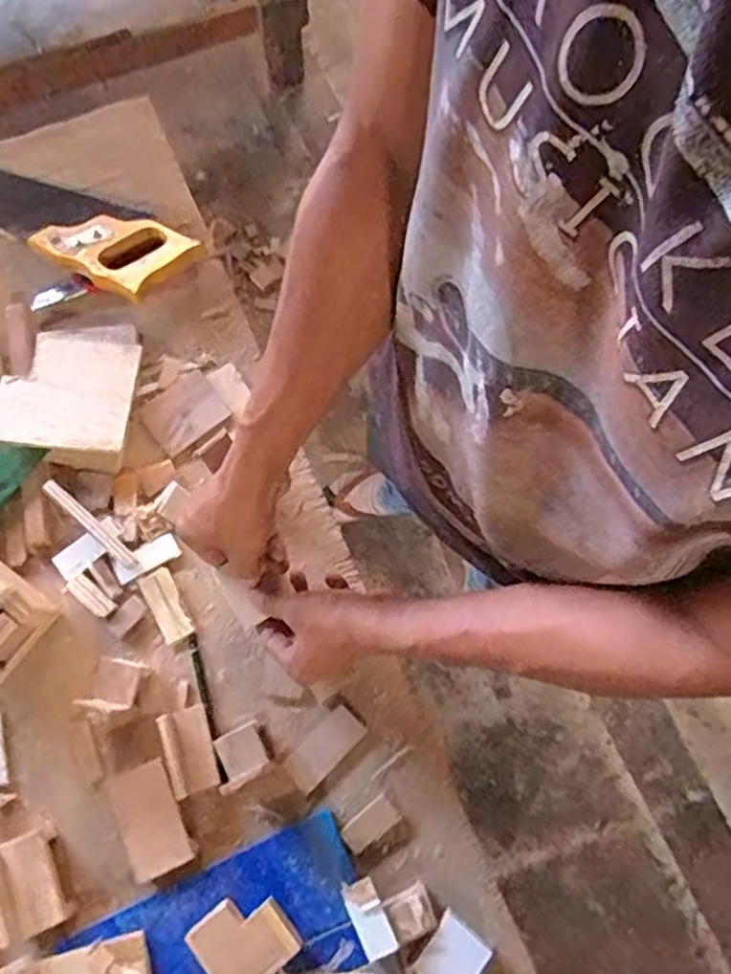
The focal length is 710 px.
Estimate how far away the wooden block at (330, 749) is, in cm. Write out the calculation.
Endpoints: (355, 716), (293, 782)
Actual span: about 8.0 cm
Span in the image = sqrt((355 - 293)^2 + (782 - 716)^2) = 91 px
Distance from the camera = focal length * actual span / span in the image = 710 * 8.0 / 91 = 62.4 cm
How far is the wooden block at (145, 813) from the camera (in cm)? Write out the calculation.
Endpoints: (130, 769), (167, 874)
Actual span: about 9.0 cm
Span in the image = sqrt((167 - 130)^2 + (874 - 769)^2) = 111 px
Distance from the camera = focal length * actual span / span in the image = 710 * 9.0 / 111 = 57.6 cm
